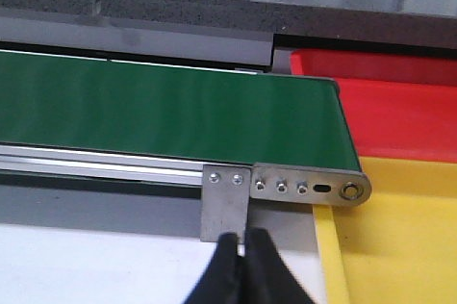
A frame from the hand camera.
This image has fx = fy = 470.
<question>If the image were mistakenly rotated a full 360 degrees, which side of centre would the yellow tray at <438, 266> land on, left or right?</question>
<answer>right</answer>
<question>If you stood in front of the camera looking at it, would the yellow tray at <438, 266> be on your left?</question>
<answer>yes</answer>
